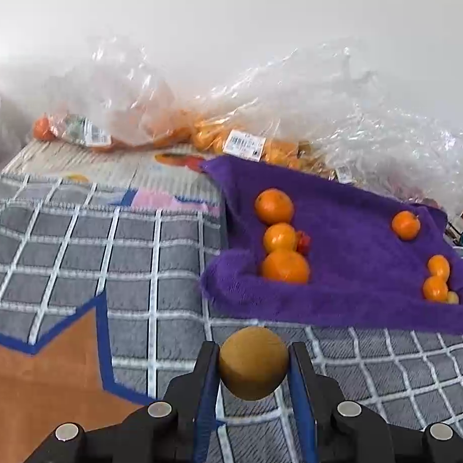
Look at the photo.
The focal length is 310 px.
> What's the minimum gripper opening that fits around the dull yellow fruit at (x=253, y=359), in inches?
I'd say 1.1 in.
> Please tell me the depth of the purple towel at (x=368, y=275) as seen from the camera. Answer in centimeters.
About 32.0 cm.
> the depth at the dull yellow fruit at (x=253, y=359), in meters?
Close to 0.107 m.
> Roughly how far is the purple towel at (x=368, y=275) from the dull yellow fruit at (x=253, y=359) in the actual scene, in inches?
Approximately 9.8 in.
